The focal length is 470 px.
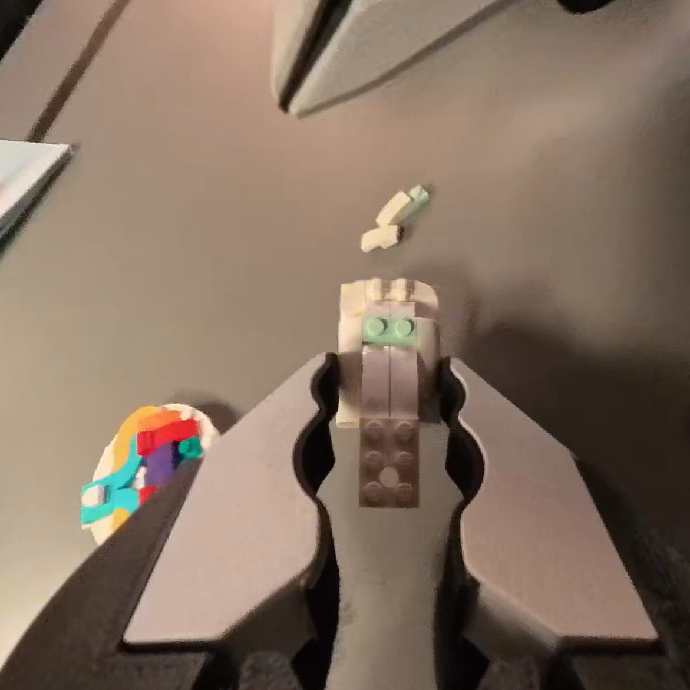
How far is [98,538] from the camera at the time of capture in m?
0.190

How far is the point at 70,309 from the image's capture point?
0.298 m

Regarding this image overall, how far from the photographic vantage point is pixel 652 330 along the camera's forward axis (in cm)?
14.3

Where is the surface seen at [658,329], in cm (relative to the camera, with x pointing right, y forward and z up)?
(10.0, 14.3, 0.4)

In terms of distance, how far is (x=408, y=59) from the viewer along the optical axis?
116mm

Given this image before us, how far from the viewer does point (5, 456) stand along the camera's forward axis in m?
0.258

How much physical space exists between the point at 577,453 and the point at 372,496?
6.6cm

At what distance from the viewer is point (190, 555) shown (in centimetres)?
7.3

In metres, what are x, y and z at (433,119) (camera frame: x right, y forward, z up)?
(0.044, 0.239, 0.103)

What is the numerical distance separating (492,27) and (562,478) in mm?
248

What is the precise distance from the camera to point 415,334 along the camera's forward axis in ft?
0.462

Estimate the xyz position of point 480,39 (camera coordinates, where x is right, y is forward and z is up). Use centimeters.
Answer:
(6.9, 25.3, 14.7)

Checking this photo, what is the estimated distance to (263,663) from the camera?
5.5 centimetres

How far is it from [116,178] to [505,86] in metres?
0.252

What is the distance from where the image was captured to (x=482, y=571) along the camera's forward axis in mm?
66
